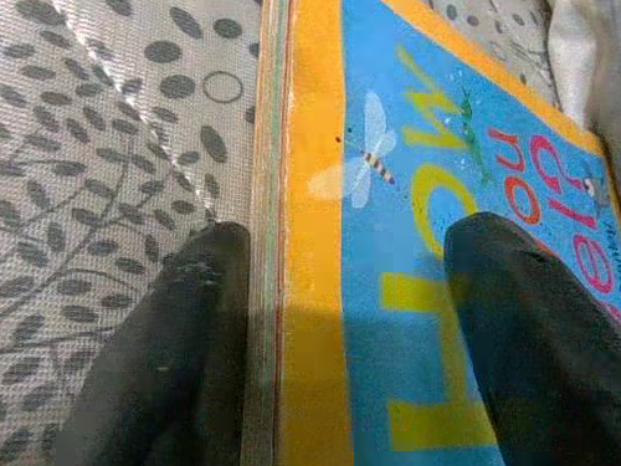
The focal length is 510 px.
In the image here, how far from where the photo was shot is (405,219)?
0.121 m

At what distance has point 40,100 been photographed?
90 millimetres

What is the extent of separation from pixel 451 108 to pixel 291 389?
0.104 meters

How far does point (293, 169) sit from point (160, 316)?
43 mm

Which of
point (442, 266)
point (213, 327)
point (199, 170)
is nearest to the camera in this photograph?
point (213, 327)

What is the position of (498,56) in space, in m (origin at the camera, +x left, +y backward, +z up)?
(-0.074, -0.194, 0.070)

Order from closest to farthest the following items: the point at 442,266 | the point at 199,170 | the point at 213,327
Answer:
the point at 213,327 → the point at 199,170 → the point at 442,266

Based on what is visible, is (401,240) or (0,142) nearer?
(0,142)

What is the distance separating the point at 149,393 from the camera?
69 mm

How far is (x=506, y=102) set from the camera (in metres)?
0.192

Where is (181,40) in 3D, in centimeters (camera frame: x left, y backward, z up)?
(2.8, -10.8, 4.2)

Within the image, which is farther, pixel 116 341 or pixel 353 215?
pixel 353 215

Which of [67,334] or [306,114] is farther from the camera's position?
[306,114]

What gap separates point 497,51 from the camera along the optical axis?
194 millimetres

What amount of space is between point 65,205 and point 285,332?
0.044 m

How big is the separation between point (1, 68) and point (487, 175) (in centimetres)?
13.2

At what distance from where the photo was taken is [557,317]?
6.6cm

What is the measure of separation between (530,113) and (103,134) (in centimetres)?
17.3

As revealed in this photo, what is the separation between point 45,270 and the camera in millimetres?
83

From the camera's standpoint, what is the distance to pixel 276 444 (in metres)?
0.083

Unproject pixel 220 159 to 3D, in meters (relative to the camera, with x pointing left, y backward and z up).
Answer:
(0.018, -0.103, 0.015)

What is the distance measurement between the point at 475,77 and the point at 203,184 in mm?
117

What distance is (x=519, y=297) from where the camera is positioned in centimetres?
7.3
